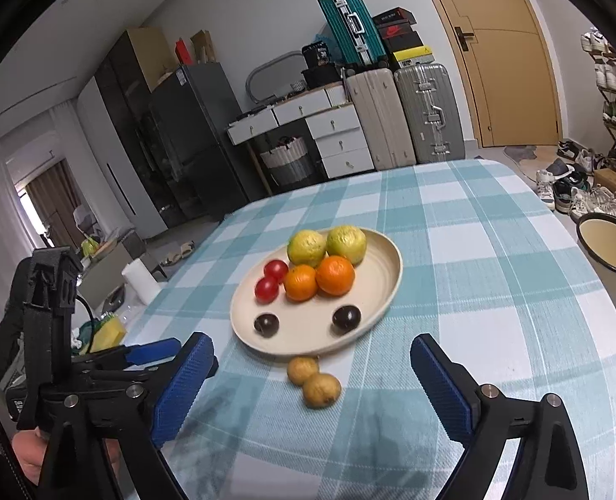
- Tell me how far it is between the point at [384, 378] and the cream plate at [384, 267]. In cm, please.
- 13.0 cm
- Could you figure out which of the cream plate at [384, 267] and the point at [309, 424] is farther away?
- the cream plate at [384, 267]
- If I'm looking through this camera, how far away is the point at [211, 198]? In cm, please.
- 218.8 cm
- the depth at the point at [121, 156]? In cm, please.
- 225.2 cm
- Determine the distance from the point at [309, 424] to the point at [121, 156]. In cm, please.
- 322.5 cm
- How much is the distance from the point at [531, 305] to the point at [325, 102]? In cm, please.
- 169.0 cm
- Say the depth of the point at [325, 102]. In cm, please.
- 150.8 cm
